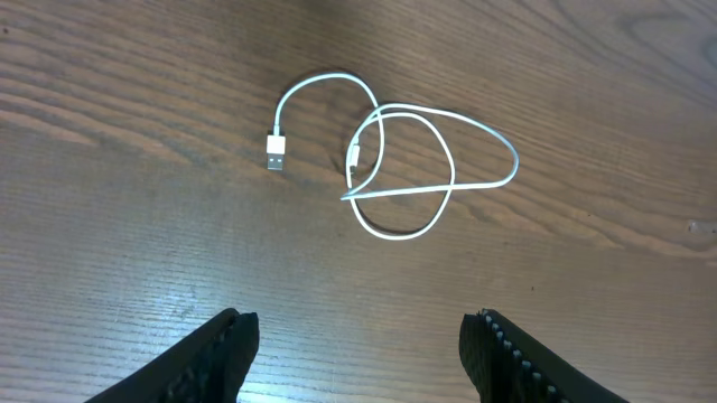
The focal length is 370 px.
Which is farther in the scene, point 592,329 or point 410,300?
point 592,329

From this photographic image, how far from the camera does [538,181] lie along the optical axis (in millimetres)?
364

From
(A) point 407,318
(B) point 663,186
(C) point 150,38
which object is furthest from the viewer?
(B) point 663,186

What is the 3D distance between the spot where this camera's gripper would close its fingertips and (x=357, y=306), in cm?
22.0

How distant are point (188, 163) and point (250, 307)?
0.387ft

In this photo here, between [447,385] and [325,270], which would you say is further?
[447,385]

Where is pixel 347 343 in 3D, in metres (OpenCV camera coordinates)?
(-0.011, 0.119, 0.306)

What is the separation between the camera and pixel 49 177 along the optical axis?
240 millimetres

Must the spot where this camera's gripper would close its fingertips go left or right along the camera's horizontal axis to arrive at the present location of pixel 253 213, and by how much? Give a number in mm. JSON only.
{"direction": "left", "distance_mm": 82}

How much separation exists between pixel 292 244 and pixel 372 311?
9.1cm

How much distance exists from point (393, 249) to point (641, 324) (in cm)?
32.5

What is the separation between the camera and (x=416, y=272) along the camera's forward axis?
0.33 m

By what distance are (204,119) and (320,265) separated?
144 mm

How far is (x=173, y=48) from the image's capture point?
26.2 cm

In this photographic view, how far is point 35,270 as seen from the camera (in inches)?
9.41

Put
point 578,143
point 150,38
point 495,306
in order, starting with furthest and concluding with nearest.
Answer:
point 578,143
point 495,306
point 150,38

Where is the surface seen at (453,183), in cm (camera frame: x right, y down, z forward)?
(8.4, -1.8, 33.3)

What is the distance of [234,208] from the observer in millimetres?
277

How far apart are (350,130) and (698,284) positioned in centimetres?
47.4

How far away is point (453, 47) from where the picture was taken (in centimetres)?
33.2

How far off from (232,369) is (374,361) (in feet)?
0.81

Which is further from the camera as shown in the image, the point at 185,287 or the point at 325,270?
the point at 325,270

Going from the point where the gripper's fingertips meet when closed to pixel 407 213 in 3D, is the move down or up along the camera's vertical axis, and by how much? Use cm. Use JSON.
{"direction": "up", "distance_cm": 2.4}

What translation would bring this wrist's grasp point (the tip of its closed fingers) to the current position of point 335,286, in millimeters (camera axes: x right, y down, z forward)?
(-20, 36, 207)

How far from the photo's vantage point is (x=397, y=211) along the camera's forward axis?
12.50 inches

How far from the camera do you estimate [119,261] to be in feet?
0.83

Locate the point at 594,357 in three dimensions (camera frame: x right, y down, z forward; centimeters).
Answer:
(25.4, 17.0, 39.3)
